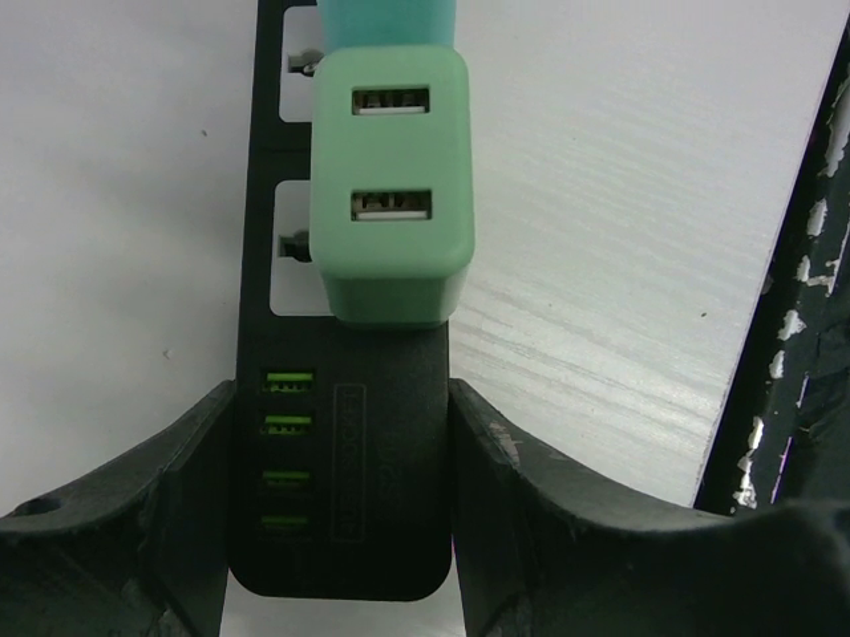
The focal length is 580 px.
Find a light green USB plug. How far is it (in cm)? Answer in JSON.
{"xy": [391, 228], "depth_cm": 8.5}
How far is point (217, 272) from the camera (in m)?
0.172
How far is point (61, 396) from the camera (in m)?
0.167
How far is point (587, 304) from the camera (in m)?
0.165
